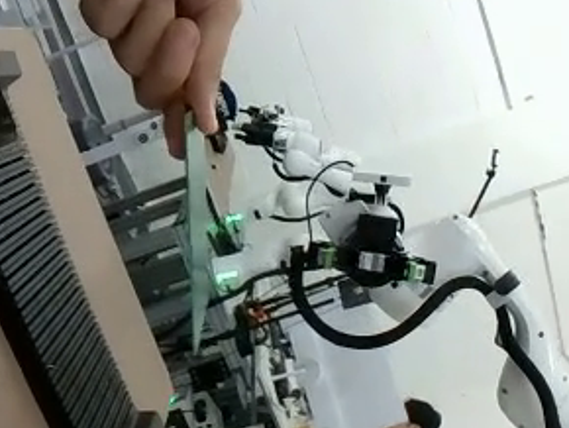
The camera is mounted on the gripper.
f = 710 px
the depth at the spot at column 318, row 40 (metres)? 4.343 metres
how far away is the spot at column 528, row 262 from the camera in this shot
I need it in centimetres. 466.1 centimetres
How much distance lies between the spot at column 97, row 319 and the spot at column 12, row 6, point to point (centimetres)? 315.6 centimetres
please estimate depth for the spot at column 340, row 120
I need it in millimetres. 4453 millimetres
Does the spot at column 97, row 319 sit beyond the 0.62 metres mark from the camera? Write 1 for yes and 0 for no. 1
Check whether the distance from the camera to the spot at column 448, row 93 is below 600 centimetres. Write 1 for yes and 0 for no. 1
